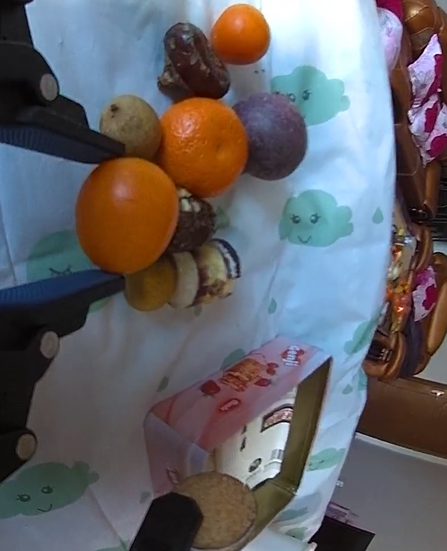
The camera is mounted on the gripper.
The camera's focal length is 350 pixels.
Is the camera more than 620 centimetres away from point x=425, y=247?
No.
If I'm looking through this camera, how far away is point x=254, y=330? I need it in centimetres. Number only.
26
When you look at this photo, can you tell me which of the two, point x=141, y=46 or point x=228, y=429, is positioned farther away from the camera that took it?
point x=228, y=429
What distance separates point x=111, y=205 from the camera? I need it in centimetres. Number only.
10
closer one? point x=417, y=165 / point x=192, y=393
point x=192, y=393
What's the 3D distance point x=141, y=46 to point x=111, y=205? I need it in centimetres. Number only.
9
